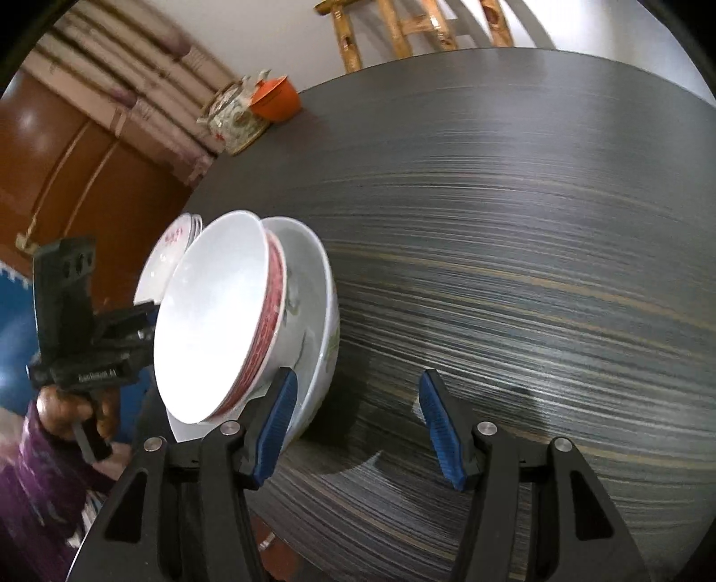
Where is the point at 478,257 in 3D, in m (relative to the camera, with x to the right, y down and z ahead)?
(0.070, -0.028, 0.148)

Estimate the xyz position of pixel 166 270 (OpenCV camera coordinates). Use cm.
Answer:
(-28.5, -5.1, 33.6)

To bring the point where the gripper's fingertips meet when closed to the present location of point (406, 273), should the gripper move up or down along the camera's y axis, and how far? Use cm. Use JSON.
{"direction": "up", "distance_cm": 5.6}

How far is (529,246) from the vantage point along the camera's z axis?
13.5 cm

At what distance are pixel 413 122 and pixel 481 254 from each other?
169mm

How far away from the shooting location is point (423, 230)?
17.4 cm

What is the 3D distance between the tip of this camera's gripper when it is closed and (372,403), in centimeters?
2.7

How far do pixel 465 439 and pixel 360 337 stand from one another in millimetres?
103

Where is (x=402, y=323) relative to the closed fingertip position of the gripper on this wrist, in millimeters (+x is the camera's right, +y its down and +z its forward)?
(24, -25, 28)

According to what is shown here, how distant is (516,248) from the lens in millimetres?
138

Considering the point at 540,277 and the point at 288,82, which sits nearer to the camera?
the point at 540,277

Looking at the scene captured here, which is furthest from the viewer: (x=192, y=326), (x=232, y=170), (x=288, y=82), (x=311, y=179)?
(x=232, y=170)

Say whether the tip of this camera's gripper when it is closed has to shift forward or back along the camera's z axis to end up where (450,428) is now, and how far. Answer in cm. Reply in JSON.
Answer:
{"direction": "back", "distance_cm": 5.3}

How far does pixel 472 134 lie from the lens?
18.4 centimetres

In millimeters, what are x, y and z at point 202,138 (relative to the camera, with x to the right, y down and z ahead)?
(-523, -559, 693)

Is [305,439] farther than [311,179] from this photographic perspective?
No

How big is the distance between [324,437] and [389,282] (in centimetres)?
10.4

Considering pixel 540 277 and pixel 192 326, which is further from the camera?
pixel 192 326

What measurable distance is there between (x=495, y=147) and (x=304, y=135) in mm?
259

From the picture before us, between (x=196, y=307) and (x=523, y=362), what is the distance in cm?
18.7

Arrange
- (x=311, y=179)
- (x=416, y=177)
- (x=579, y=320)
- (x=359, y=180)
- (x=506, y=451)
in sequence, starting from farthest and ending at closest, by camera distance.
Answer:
(x=311, y=179) → (x=359, y=180) → (x=416, y=177) → (x=579, y=320) → (x=506, y=451)

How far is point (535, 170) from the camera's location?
0.15 meters

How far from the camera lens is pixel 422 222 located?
0.18 meters

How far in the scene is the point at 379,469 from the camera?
13.0 cm

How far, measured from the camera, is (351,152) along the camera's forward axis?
248 millimetres

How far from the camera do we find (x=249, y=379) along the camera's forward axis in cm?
10.6

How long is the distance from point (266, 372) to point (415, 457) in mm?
86
